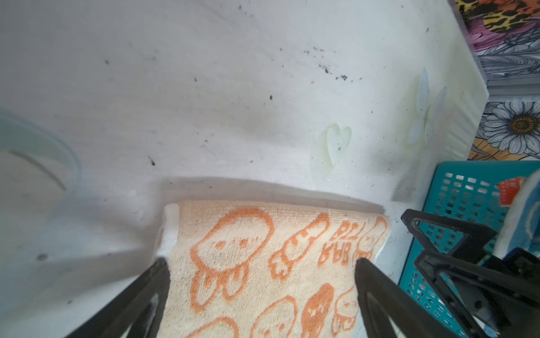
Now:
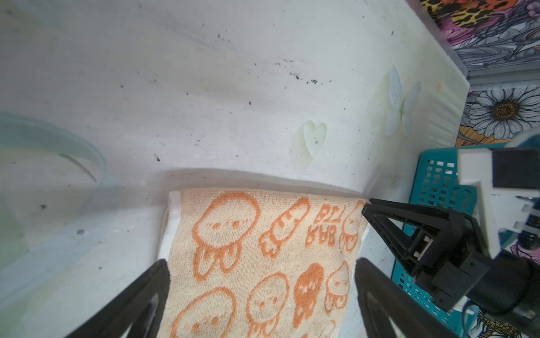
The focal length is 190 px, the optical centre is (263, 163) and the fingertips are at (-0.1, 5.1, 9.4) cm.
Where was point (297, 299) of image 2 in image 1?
[304, 324]
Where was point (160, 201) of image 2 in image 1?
[153, 216]
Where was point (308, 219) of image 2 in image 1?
[324, 237]
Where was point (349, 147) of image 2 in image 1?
[372, 155]
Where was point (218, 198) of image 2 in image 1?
[226, 216]
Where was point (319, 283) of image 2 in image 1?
[327, 304]
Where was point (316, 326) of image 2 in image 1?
out of view
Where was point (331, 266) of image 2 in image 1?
[343, 286]
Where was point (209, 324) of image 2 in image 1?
out of view
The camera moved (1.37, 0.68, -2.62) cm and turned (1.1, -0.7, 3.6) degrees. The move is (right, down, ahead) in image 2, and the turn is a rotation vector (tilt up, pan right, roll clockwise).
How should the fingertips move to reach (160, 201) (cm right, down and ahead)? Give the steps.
In image 1: (153, 216)
Lens distortion: small
Corrected for the turn = (153, 216) rotated by (-1.1, 0.7, -3.6) degrees = (159, 226)
Parallax in y = 226 - 201 = 25 px
Pixels from centre = 226 - 163 = 63 px
Depth = (focal length · move down - pixels from centre · move ahead) / parallax = (190 · 0.68 - 63 · (-2.62)) / 25 = (129.2 - (-165.06)) / 25 = 294.26 / 25 = 11.8 cm
Right of the camera ≈ -6.4 cm
Down from the camera ≈ 2.2 cm
From the fingertips = (right, down, depth) - fingertips = (-6.4, 2.2, 11.8) - (-0.1, 5.1, 9.4) = (-6.3, -2.9, 2.4) cm
Between the fingers? no
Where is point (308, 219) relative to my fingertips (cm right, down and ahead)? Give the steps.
In image 1: (324, 237)
Lens distortion: small
Corrected for the turn = (324, 237) rotated by (-1.1, 0.7, -3.6) degrees = (332, 237)
Parallax in x = 332 - 308 = 24 px
Pixels from centre = 332 - 263 = 69 px
Depth = (focal length · move right - pixels from centre · move ahead) / parallax = (190 · 1.37 - 69 · (-2.62)) / 24 = (260.3 - (-180.78)) / 24 = 441.08 / 24 = 18.4 cm
Right of the camera ≈ 4.3 cm
Down from the camera ≈ 5.1 cm
From the fingertips = (right, down, depth) - fingertips = (4.3, 5.1, 18.4) - (-0.1, 5.1, 9.4) = (4.4, 0.0, 9.0) cm
Between the fingers? no
